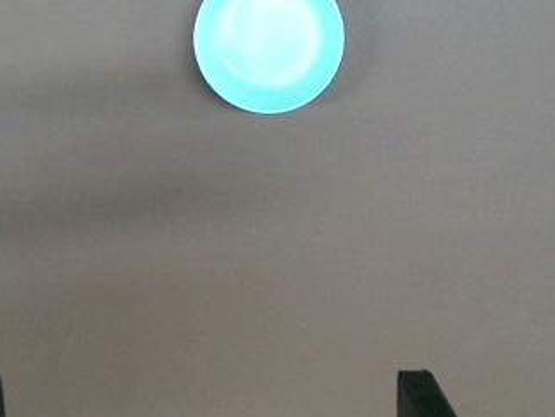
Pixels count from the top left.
Operator: Give the lateral move that would center the gripper on the blue bowl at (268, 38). Use millimetres. Count right as positive.
Robot: 33
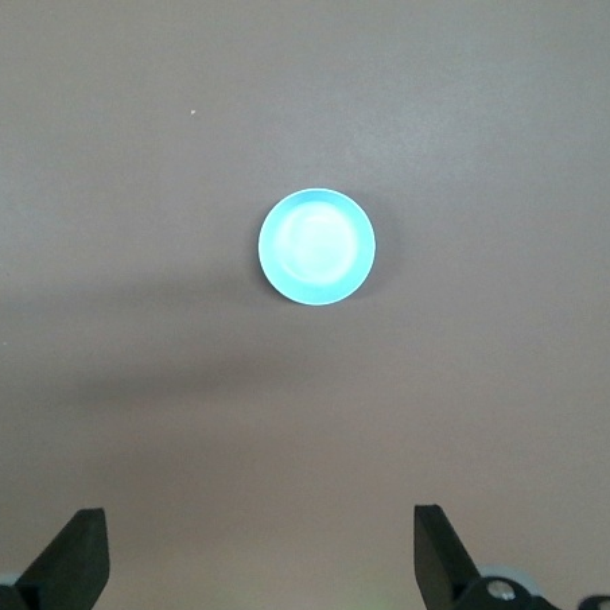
Operator: Give the lateral move that would center the gripper on the blue bowl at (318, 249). Use millimetres. Count right as positive.
Robot: 39
